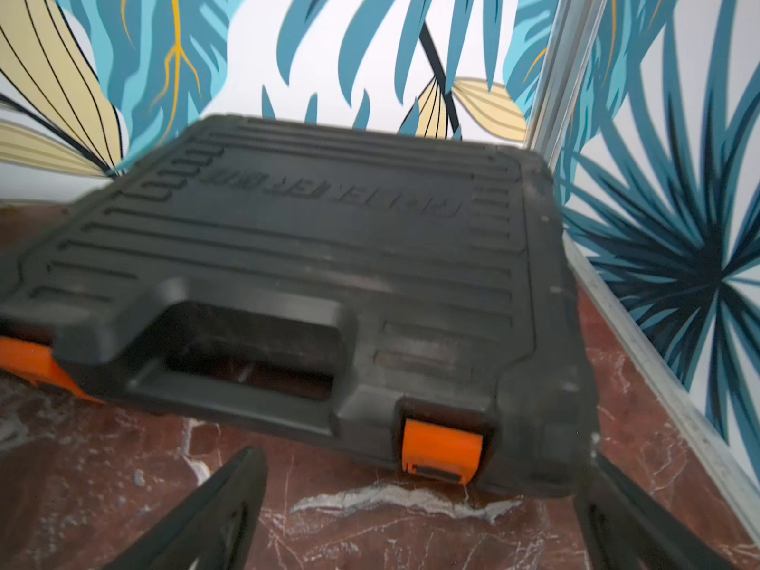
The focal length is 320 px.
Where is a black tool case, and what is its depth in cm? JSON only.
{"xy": [353, 260], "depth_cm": 20.3}
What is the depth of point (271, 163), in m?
0.28
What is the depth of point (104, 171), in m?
0.38
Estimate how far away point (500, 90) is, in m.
0.41
